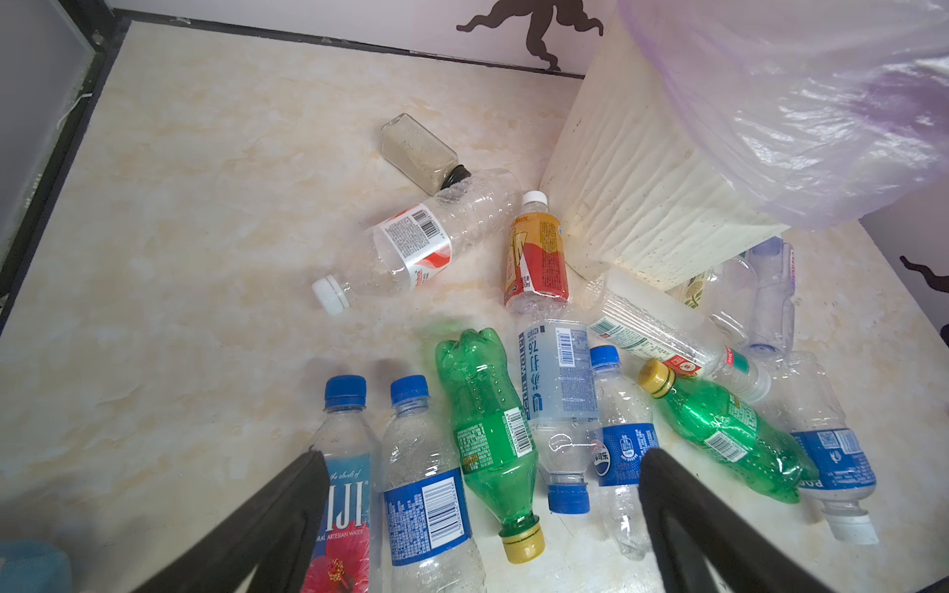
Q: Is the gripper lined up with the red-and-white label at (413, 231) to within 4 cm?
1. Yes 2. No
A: 2. No
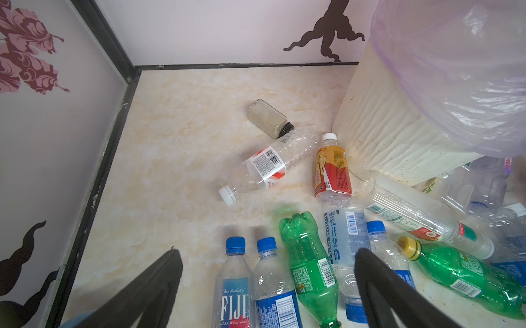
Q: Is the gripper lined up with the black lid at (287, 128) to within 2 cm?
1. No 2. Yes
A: 1. No
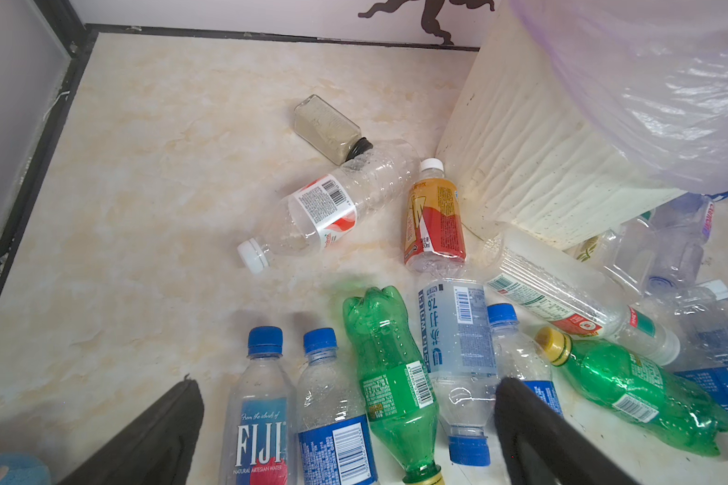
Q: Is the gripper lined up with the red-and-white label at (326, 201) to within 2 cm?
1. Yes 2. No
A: 2. No
